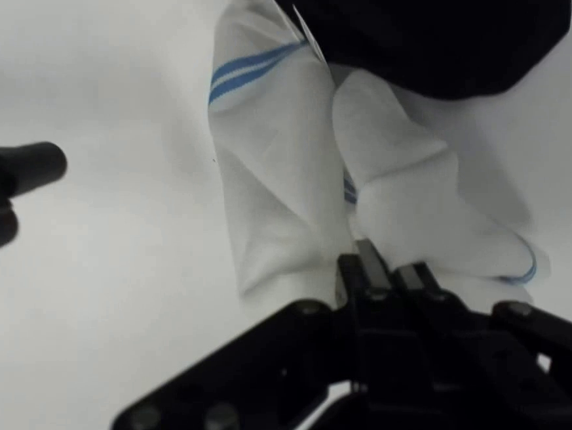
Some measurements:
How far away does point column 100, row 255 sit from the point where this was shot (mm)? 500 millimeters
Roughly how far is point column 94, row 111 from point column 109, row 96 in the actual scene (mm)? 22 millimeters
which is deeper point column 109, row 96 or point column 477, row 337 Point column 109, row 96
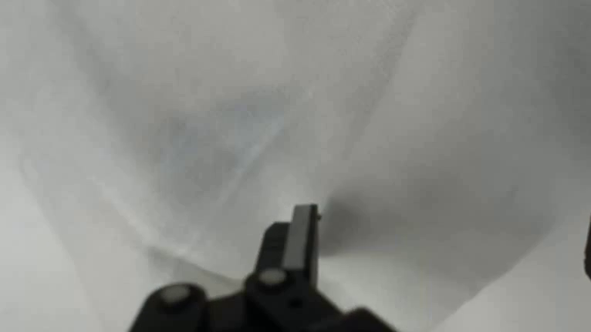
How far away does point column 324, row 8 sit from the point where this was shot (mm)? 159 millimeters
Roughly how far is point column 324, row 8 from point column 450, row 205 in the actual scene (mm)? 66 millimeters
which is deeper point column 309, row 283 or point column 356, row 51 Point column 356, row 51
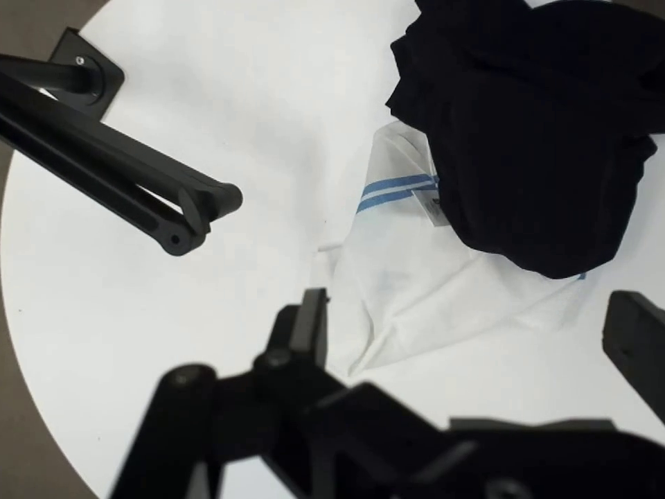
How far away does point column 555, row 101 sit from the point where this was shot (mm)? 423 millimeters
Roughly how far is point column 181, row 452 from point column 55, row 310 in the actual scene (mm)? 724 millimeters
which is deeper point column 187, row 397 or point column 617, row 165 Point column 617, row 165
